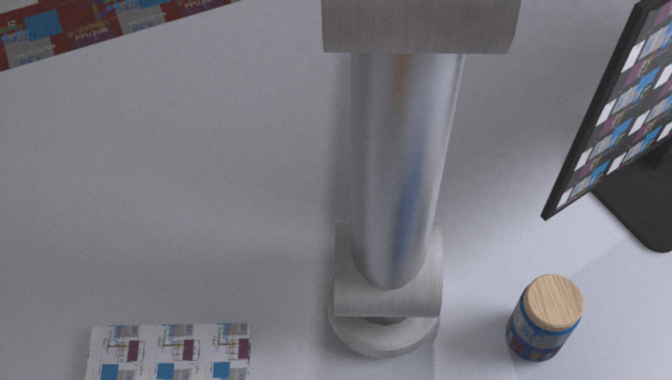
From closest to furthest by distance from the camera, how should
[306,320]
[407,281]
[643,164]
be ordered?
[407,281], [306,320], [643,164]

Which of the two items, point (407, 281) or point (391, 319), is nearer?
point (407, 281)

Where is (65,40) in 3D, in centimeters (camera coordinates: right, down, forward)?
(-66.0, -36.4, 191.2)

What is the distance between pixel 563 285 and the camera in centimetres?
80.2

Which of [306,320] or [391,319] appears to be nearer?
[391,319]

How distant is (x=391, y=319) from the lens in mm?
848

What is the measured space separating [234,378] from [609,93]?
0.489 metres

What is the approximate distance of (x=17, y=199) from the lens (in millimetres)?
990

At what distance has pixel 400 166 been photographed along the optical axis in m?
0.580

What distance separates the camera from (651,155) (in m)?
0.976

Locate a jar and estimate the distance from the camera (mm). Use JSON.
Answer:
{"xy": [544, 317], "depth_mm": 784}

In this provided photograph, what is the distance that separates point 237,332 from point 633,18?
1.766 feet

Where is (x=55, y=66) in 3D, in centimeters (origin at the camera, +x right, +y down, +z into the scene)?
(-39.2, -17.4, 109.7)

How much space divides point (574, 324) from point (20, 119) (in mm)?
751

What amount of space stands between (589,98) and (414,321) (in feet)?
1.369

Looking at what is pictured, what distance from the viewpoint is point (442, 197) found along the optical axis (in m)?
0.983

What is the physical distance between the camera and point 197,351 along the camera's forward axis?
34.29 inches

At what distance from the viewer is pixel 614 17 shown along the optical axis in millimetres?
1128
